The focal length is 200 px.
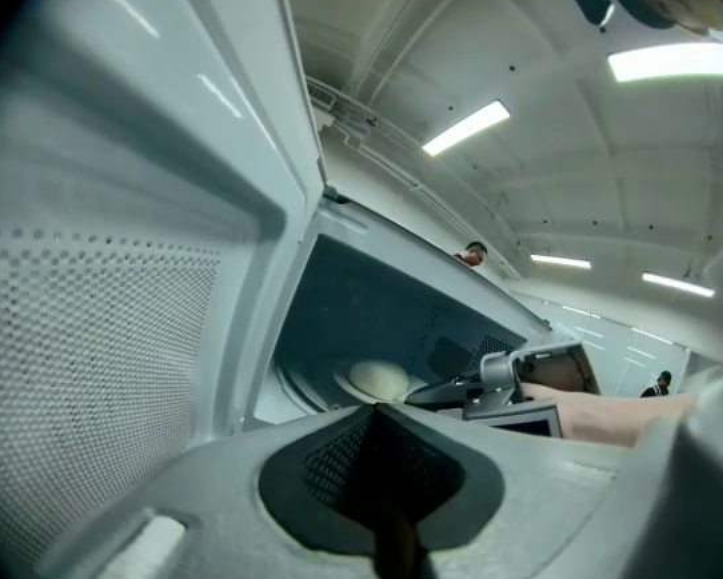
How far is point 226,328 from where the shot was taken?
0.096 meters

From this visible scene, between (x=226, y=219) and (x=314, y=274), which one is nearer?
(x=226, y=219)

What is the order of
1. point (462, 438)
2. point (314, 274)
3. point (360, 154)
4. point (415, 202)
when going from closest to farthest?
point (462, 438)
point (314, 274)
point (360, 154)
point (415, 202)

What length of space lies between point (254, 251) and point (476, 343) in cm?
33.2

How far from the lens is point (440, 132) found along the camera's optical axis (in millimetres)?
1941

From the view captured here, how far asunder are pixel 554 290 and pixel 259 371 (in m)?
5.492

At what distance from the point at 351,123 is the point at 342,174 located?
2.604ft

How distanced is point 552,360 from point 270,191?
0.234 meters

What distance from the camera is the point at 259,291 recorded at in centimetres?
10.2

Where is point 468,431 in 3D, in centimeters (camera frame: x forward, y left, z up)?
(6.4, -4.4, -5.8)

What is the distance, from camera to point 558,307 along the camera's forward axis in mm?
3256

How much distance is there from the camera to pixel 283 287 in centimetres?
15.2

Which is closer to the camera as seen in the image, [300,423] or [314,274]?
[300,423]

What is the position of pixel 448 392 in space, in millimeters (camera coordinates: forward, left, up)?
(176, -87, -104)

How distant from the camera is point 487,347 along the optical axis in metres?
0.270

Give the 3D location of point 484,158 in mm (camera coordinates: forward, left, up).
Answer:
(2679, -1961, 2213)

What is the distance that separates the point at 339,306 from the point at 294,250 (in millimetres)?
307

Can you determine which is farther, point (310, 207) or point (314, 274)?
point (314, 274)

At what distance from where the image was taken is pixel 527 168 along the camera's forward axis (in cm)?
235.6

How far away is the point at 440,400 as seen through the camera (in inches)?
7.04

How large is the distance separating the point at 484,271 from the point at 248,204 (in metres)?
5.092

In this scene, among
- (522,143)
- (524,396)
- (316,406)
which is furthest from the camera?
(522,143)

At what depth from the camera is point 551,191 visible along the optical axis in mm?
2388
